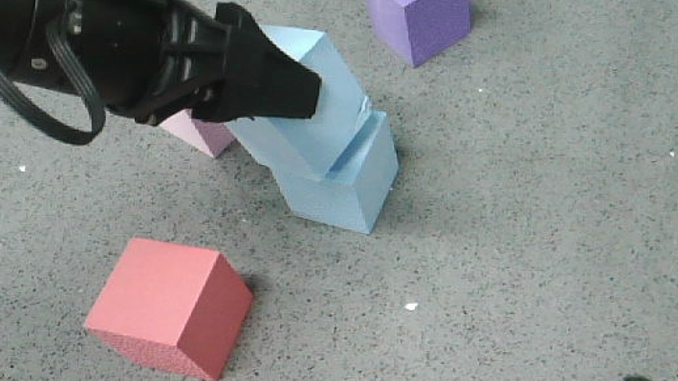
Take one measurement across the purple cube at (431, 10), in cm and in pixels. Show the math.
Actual size ≈ 8.0 cm
Endpoints: (370, 15), (469, 7)
Size in the image = √((469 − 370)² + (15 − 7)²) = 99 px
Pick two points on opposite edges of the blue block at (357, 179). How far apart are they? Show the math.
Actual size ≈ 8.0 cm
Endpoints: (299, 215), (395, 157)
Size in the image = √((395 − 299)² + (215 − 157)²) = 112 px
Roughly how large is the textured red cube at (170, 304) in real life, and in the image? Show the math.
Actual size ≈ 8.1 cm
Endpoints: (109, 279), (238, 332)
Size in the image = √((238 − 109)² + (332 − 279)²) = 139 px
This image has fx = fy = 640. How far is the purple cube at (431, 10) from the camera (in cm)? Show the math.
Depth = focal length × actual size ÷ size in the image = 640 × 8.0 ÷ 99 = 51.7 cm
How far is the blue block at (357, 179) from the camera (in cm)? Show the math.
Depth = focal length × actual size ÷ size in the image = 640 × 8.0 ÷ 112 = 45.7 cm
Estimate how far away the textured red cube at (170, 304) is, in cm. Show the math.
Depth = focal length × actual size ÷ size in the image = 640 × 8.1 ÷ 139 = 37.3 cm
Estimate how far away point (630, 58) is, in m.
0.503
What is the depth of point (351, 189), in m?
0.403
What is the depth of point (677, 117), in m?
0.469
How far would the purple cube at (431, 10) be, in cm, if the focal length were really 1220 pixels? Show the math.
Depth = focal length × actual size ÷ size in the image = 1220 × 8.0 ÷ 99 = 98.6 cm
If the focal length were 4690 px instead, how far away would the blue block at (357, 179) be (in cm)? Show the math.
Depth = focal length × actual size ÷ size in the image = 4690 × 8.0 ÷ 112 = 335.0 cm
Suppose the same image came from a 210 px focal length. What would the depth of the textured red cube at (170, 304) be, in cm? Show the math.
Depth = focal length × actual size ÷ size in the image = 210 × 8.1 ÷ 139 = 12.2 cm
